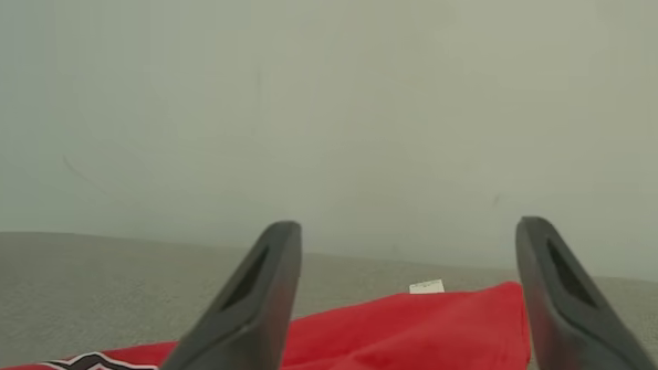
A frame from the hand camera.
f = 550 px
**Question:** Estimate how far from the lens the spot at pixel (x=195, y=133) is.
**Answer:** Maybe 65.1 cm.

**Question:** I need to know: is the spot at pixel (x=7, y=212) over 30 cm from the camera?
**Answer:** yep

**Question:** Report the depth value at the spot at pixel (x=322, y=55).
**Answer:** It's roughly 55.2 cm from the lens.

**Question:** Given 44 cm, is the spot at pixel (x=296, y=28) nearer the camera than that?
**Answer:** nope

